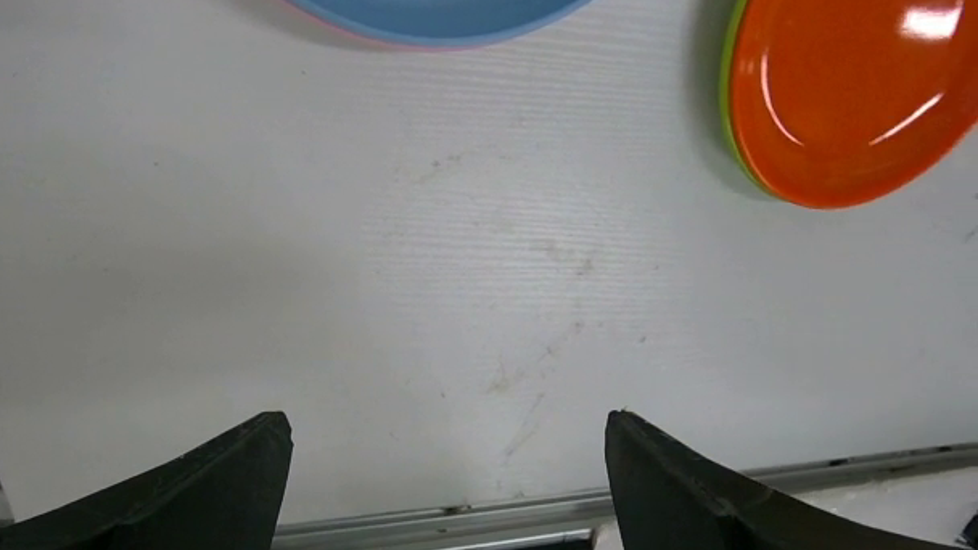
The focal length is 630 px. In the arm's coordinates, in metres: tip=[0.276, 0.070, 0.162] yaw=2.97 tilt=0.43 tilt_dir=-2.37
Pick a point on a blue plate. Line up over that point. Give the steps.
Blue plate: pixel (404, 2)
Spot straight below the gripper: (364, 219)
Gap right in the image: about 0.019 m
Gap up in the image: about 0.083 m
Image right, in the arm's axes = (cos(yaw), sin(yaw)) = (cos(2.97), sin(2.97)) = (-0.985, 0.171)
Image up, in the arm's axes = (-sin(yaw), cos(yaw)) = (-0.171, -0.985)
Move = gap right * image right + gap up * image up = 0.019 * (-0.985, 0.171) + 0.083 * (-0.171, -0.985) = (-0.033, -0.079) m
Goal = tip + move = (0.276, 0.070) + (-0.033, -0.079) = (0.243, -0.009) m
Length of the move = sqrt((-0.033)^2 + (-0.079)^2) = 0.086 m
Lined up already (within 0.02 m)? 0.086 >= 0.02, so no
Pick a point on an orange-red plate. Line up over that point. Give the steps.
Orange-red plate: pixel (854, 66)
Spot straight below the gripper: (364, 219)
Gap right in the image: about 0.231 m
Gap up in the image: about 0.053 m
Image right, in the arm's axes = (cos(yaw), sin(yaw)) = (cos(2.97), sin(2.97)) = (-0.985, 0.171)
Image up, in the arm's axes = (-sin(yaw), cos(yaw)) = (-0.171, -0.985)
Move = gap right * image right + gap up * image up = 0.231 * (-0.985, 0.171) + 0.053 * (-0.171, -0.985) = (-0.237, -0.013) m
Goal = tip + move = (0.276, 0.070) + (-0.237, -0.013) = (0.039, 0.057) m
Length of the move = sqrt((-0.237)^2 + (-0.013)^2) = 0.237 m
Lined up already (within 0.02 m)? 0.237 >= 0.02, so no
